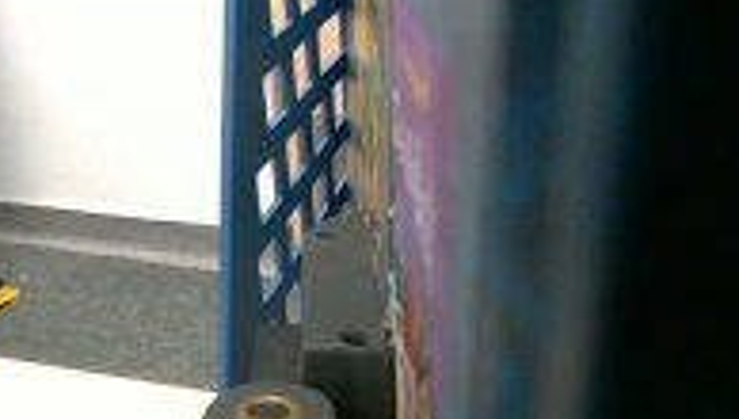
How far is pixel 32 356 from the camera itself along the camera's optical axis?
1.410m

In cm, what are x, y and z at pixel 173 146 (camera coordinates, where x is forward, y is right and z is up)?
(158.9, -38.1, 12.1)

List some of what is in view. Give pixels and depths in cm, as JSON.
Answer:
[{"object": "rack wall", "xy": [279, 74], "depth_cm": 18.8}]

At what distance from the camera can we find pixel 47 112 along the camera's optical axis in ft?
5.325

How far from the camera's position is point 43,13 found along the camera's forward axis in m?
1.515

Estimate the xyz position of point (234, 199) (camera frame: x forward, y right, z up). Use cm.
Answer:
(16.7, -2.8, 0.2)

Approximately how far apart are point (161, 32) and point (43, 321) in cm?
57.5

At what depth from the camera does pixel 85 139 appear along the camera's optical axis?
163.2cm

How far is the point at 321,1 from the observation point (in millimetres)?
203

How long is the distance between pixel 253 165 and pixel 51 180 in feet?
5.452

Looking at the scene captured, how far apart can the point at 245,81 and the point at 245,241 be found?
1.32 inches

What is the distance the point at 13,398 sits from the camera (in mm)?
439

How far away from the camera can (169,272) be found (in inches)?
64.29

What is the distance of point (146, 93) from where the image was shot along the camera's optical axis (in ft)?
5.072

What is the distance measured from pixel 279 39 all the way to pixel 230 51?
0.90 inches
